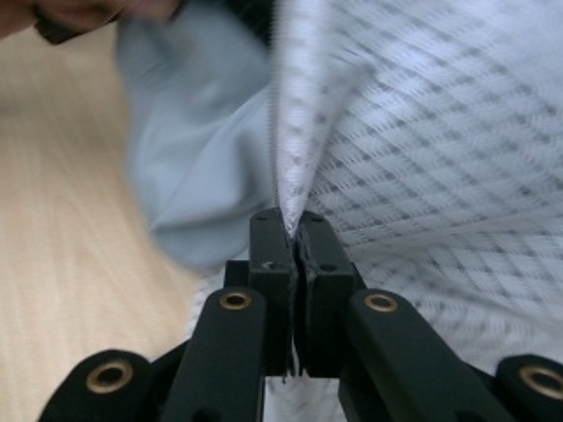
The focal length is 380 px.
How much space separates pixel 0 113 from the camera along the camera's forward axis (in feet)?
0.825

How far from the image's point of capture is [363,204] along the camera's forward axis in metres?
0.136

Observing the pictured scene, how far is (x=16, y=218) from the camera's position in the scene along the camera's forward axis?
0.679 feet

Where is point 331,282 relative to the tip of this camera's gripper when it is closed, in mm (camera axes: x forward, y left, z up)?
(-38, -11, -7)

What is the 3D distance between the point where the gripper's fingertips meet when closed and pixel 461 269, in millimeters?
88

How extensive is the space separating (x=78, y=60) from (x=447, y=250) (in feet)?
0.924

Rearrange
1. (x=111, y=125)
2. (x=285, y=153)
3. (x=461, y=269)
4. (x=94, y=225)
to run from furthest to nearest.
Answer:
(x=111, y=125)
(x=94, y=225)
(x=461, y=269)
(x=285, y=153)

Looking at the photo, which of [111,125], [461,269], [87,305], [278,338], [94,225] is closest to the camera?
[278,338]

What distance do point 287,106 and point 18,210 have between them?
0.186 m

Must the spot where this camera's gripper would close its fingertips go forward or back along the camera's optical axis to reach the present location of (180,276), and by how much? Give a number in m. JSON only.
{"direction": "forward", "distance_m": 0.075}

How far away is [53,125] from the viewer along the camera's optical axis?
243mm

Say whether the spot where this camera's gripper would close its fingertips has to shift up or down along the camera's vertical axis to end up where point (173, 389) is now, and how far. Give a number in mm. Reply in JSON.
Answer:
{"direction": "down", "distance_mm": 17}

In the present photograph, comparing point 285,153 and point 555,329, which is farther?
point 555,329

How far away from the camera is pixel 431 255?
0.159 metres

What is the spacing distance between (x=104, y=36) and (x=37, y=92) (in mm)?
71

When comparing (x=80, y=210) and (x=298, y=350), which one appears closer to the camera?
(x=298, y=350)

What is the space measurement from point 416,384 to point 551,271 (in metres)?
0.143

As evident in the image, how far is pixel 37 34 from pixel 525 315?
376 mm

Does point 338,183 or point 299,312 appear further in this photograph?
point 338,183

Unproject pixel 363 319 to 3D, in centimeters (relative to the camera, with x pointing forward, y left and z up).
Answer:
(6.5, -1.3, -1.8)

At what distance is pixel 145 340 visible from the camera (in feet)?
0.565

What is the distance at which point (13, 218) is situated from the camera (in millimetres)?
207

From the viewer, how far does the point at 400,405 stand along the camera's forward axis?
5.1 centimetres

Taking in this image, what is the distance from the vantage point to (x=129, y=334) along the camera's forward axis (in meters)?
0.173

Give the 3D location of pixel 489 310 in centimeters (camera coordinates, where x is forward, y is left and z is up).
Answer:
(16.3, -8.4, -4.0)

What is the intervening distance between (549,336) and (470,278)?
4.0 centimetres

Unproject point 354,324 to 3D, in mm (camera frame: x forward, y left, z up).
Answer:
(67, -12, -19)
